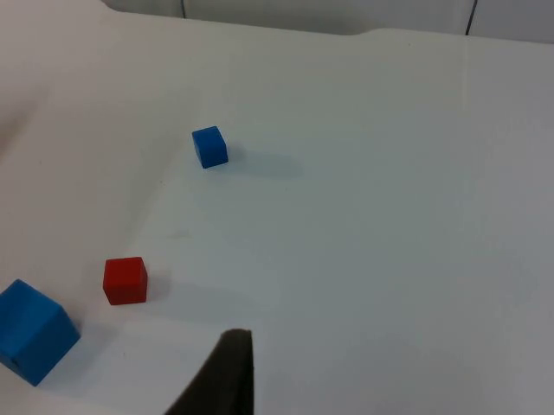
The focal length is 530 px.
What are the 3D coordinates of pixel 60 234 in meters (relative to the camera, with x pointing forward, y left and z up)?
(0.498, 0.202, -0.011)

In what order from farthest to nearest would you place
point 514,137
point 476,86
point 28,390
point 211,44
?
point 211,44 → point 476,86 → point 514,137 → point 28,390

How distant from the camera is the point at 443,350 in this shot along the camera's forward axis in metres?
0.414

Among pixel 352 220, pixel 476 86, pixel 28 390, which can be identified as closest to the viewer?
pixel 28 390

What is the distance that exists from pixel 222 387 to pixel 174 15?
0.791 meters

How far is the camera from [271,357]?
41.3cm

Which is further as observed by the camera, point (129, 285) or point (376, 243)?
point (376, 243)

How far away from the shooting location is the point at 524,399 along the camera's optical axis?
388 mm

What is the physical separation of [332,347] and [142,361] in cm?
14.9

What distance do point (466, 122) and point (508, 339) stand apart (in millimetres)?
269

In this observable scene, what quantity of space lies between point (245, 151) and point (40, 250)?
0.737 feet

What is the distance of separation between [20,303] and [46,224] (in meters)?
0.133

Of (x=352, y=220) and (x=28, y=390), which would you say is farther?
(x=352, y=220)

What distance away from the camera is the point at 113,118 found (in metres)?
0.608

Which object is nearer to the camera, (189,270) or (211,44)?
(189,270)

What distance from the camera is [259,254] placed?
47.8cm

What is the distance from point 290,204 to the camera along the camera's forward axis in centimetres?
51.7

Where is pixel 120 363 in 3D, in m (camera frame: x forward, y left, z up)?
(0.412, 0.121, -0.110)

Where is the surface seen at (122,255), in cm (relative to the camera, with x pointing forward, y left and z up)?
(48.1, 13.9, -3.0)

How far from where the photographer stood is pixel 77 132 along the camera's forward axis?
59.3 cm

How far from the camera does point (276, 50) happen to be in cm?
69.5

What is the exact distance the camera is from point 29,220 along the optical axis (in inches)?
20.06

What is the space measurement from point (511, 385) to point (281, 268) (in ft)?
0.659
